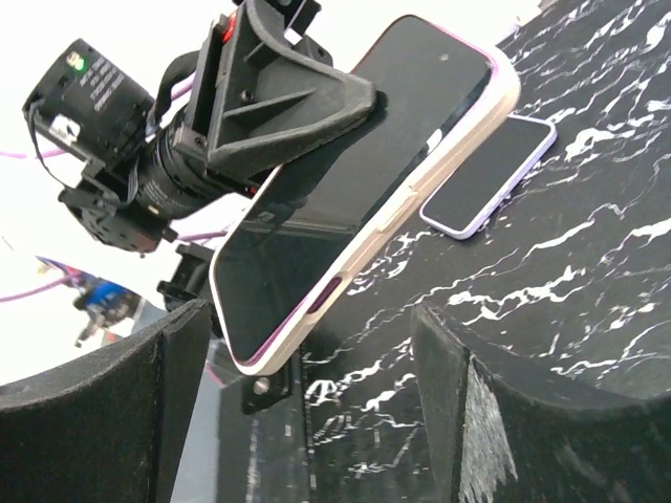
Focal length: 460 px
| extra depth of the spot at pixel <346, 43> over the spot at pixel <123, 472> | 0.54 meters. |
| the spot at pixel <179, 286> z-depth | 0.46 meters. |
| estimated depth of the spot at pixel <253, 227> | 0.21 meters. |
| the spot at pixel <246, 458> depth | 0.47 meters. |
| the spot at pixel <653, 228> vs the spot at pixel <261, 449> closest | The spot at pixel <653, 228>. |
